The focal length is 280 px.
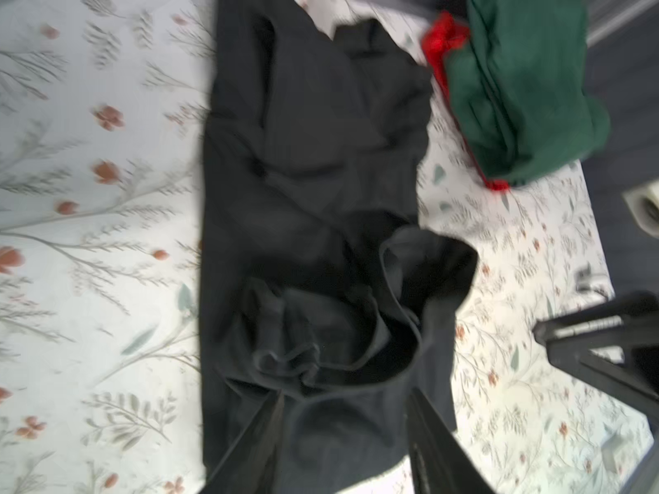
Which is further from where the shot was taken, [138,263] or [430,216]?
[430,216]

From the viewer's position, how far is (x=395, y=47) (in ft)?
1.051

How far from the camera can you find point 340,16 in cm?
32.2

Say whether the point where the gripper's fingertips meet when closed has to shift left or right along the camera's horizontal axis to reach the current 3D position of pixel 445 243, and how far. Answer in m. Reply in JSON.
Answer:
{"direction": "right", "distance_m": 0.109}

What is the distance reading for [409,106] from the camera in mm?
308

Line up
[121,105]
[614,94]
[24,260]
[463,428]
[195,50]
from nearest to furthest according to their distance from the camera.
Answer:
[24,260]
[121,105]
[195,50]
[463,428]
[614,94]

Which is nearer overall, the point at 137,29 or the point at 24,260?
the point at 24,260

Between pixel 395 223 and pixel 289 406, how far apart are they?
0.176 meters

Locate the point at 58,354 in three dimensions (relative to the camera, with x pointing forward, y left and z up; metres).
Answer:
(0.185, 0.171, -0.064)

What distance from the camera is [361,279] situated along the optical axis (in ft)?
0.830

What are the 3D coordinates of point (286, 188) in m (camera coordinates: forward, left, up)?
(0.240, 0.036, 0.047)

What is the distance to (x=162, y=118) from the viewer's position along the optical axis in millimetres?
229

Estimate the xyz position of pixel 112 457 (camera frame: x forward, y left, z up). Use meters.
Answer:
(0.188, 0.141, -0.129)

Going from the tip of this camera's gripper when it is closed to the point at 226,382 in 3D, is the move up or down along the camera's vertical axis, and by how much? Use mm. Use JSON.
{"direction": "down", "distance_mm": 37}

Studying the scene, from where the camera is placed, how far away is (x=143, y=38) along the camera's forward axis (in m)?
0.231

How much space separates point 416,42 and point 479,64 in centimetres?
9.2

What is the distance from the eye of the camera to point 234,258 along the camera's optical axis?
0.745 ft

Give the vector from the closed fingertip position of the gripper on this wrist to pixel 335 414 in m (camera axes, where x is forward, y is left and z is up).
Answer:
(0.138, -0.002, -0.080)

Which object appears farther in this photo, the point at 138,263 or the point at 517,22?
the point at 517,22

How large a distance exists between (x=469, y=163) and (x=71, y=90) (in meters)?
0.413

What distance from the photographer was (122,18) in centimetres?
22.7

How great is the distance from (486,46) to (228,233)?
0.344 metres

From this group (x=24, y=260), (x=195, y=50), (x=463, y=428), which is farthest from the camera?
(x=463, y=428)

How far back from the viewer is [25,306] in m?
0.182

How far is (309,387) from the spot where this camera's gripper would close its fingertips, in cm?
10.0

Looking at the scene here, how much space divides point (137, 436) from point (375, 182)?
265mm

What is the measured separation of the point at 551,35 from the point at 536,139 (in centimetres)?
14.0
